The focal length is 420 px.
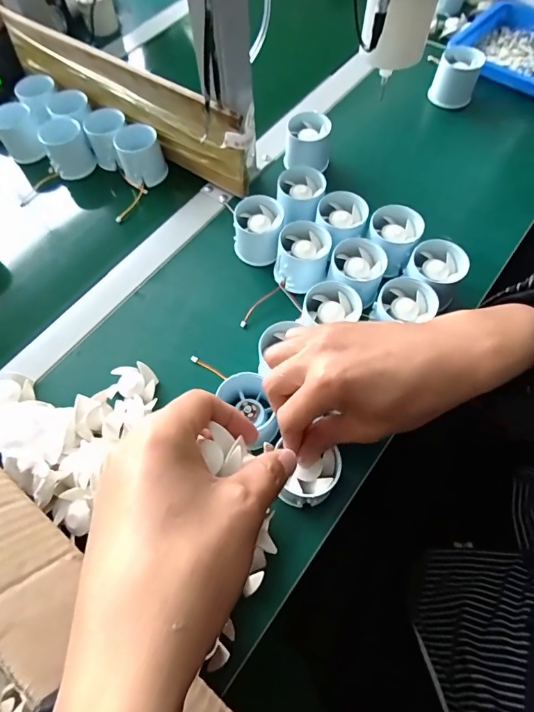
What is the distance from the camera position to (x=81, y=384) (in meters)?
0.41

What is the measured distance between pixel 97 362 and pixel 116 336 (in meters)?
0.03

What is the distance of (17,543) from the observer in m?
0.27

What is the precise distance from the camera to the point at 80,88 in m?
0.55

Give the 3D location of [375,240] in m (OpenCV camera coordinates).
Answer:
(0.105, -0.113, 0.413)

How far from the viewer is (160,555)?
0.16m

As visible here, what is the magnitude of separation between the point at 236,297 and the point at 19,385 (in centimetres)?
22.9

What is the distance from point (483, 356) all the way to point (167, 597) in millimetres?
220

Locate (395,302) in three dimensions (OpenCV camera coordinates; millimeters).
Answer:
(119, -50, 397)

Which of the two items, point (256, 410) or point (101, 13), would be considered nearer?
point (256, 410)

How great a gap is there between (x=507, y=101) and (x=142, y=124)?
1.656ft

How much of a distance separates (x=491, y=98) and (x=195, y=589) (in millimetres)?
722

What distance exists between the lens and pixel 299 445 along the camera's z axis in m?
0.30

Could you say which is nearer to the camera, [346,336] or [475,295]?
[346,336]

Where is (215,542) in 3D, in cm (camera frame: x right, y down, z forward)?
(-2.0, 7.2, 16.7)

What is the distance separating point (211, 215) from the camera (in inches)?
20.35

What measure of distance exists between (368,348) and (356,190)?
364 mm

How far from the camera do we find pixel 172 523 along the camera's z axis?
16.5cm

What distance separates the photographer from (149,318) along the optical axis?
1.444ft

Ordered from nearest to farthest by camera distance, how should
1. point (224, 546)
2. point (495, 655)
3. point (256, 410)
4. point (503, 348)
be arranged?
point (224, 546) → point (503, 348) → point (256, 410) → point (495, 655)

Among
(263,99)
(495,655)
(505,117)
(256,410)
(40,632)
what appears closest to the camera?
(40,632)

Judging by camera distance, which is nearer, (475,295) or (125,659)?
(125,659)

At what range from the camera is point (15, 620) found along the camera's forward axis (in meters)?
0.23
